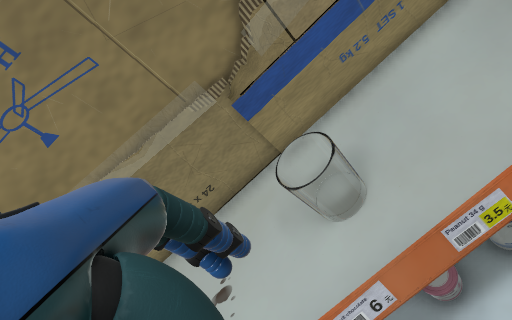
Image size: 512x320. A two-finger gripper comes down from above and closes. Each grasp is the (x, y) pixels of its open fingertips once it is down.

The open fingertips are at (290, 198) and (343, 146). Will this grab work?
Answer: Yes

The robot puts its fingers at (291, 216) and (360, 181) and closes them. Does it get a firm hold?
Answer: No

